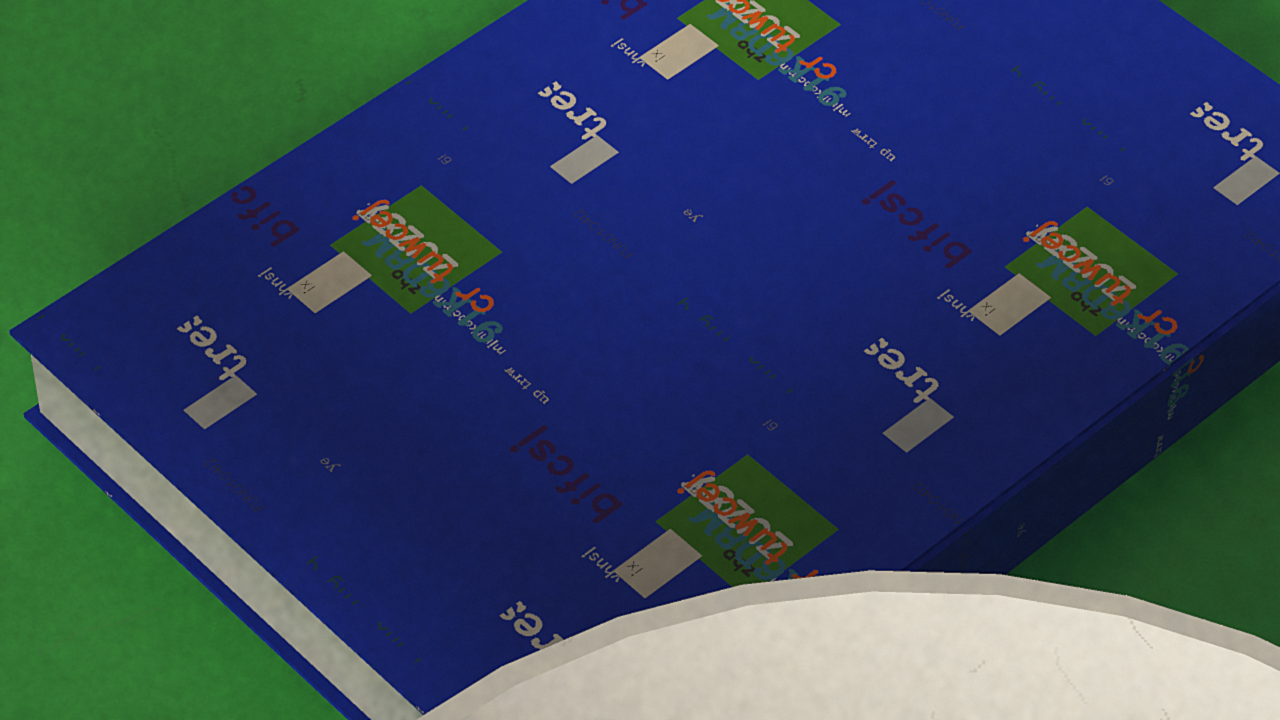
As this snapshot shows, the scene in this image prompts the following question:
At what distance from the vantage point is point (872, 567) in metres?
0.55

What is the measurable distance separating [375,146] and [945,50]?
0.09 meters

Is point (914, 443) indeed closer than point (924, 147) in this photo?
Yes

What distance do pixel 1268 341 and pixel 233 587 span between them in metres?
0.16

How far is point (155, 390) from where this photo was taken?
566 mm

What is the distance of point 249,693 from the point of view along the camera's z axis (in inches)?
21.90

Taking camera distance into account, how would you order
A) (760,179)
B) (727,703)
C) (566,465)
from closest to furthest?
1. (727,703)
2. (566,465)
3. (760,179)

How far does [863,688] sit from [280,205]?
162 millimetres

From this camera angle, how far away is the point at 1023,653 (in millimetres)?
456

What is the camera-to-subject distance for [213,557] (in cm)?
56.5

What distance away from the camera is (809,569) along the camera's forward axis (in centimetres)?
54.6

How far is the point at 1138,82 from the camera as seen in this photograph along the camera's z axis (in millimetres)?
608

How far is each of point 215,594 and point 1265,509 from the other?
153mm

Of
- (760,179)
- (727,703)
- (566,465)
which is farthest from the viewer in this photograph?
(760,179)

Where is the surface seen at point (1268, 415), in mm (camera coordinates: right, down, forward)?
(94, 8, 591)

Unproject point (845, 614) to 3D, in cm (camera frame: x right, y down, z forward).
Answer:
(2.3, 2.9, 45.2)

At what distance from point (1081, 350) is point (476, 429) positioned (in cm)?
8.8

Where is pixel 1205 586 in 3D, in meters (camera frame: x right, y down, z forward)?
(0.081, 0.033, 0.570)

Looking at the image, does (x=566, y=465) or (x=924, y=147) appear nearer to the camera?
(x=566, y=465)

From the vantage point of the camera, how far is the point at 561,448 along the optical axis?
56.0cm

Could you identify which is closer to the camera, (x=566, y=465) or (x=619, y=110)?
(x=566, y=465)

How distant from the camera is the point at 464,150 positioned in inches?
23.52
